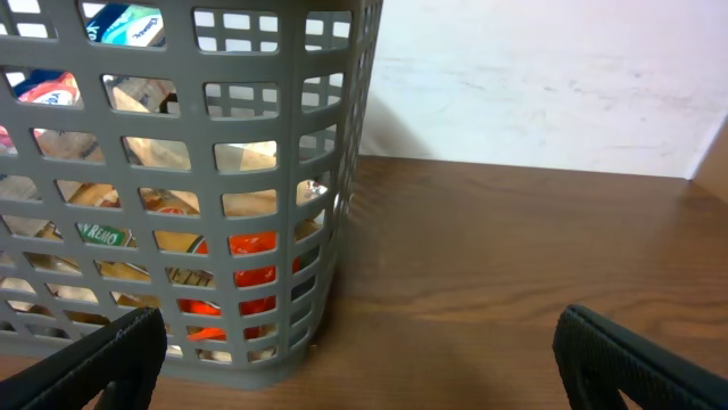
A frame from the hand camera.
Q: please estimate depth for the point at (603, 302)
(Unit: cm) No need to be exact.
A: 36 centimetres
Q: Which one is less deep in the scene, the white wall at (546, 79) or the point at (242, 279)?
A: The point at (242, 279)
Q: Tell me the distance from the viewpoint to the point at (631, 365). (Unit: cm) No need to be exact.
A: 7 centimetres
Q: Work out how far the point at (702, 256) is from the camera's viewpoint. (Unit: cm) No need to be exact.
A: 43 centimetres
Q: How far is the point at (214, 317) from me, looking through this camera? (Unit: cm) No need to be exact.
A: 20 centimetres
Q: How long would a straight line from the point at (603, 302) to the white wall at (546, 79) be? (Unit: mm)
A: 352 millimetres
